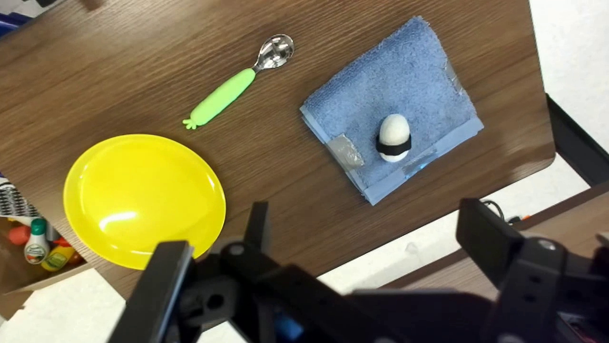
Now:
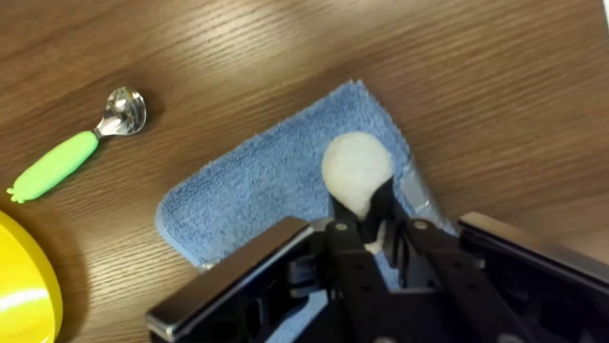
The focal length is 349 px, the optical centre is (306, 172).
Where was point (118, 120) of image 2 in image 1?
[277, 57]
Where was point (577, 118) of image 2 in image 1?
[514, 24]
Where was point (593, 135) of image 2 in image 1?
[520, 31]
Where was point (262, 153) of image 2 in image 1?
[373, 62]
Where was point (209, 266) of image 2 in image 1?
[336, 139]
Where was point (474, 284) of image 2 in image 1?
on the gripper
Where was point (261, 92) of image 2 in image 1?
[359, 28]
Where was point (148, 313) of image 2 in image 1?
on the gripper
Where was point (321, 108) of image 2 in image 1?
[404, 33]
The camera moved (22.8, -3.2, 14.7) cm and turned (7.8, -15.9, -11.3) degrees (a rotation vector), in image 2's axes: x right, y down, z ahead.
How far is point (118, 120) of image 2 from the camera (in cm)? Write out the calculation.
Match in image 1: (277, 57)
Lens distortion: small
With the camera's turn undone = (277, 57) rotated by (-7.8, 15.9, 11.3) degrees = (392, 112)
Disparity in x = 392 - 118 = 274 px
Pixels from centre = 392 - 306 = 86 px
Depth = (focal length * move right - pixels from centre * move ahead) / disparity = (349 * 22.8 - 86 * 14.7) / 274 = (7957.2 - 1264.2) / 274 = 6693 / 274 = 24.4 cm
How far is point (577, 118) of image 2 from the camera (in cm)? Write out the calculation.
Match in image 1: (514, 24)
Lens distortion: small
With the camera's turn undone = (514, 24) rotated by (-7.8, 15.9, 11.3) degrees = (689, 110)
Disparity in x = 689 - 577 = 112 px
Pixels from centre = 689 - 306 = 383 px
Depth = (focal length * move right - pixels from centre * move ahead) / disparity = (349 * 22.8 - 383 * 14.7) / 112 = (7957.2 - 5630.1) / 112 = 2327.1 / 112 = 20.8 cm
